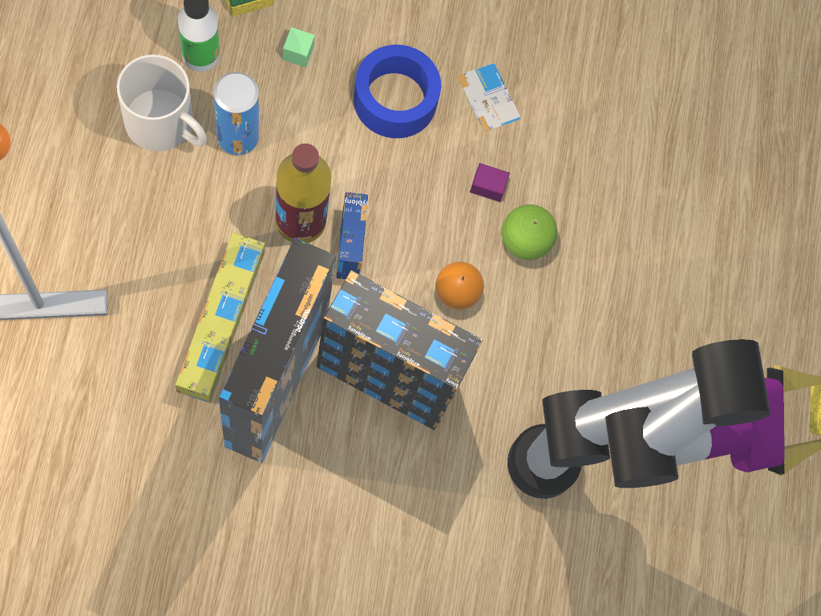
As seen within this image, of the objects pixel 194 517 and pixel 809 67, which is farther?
pixel 809 67

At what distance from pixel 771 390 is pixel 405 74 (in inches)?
25.77

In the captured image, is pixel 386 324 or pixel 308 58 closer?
pixel 386 324

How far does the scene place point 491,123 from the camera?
72.80 inches

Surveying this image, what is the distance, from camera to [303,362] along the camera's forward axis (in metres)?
1.659

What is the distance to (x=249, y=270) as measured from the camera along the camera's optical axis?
67.72 inches

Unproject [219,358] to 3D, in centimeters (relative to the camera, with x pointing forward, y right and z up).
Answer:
(168.4, -22.6, -5.9)

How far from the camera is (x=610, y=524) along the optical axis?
5.605ft

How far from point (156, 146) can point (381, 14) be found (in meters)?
0.350

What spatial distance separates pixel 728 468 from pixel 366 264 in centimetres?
51.2

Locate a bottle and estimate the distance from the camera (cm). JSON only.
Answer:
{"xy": [199, 35], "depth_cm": 174.1}

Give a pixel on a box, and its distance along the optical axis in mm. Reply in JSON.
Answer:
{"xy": [352, 234], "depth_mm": 1713}

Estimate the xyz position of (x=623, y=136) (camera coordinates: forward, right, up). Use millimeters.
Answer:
(1863, 279, 224)

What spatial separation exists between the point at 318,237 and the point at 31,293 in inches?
14.04

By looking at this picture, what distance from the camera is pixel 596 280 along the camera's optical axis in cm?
180.0

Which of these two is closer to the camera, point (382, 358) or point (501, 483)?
point (382, 358)

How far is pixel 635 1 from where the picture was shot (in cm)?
192.5

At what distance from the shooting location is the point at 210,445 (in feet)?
5.541

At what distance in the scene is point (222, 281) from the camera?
1.713 meters
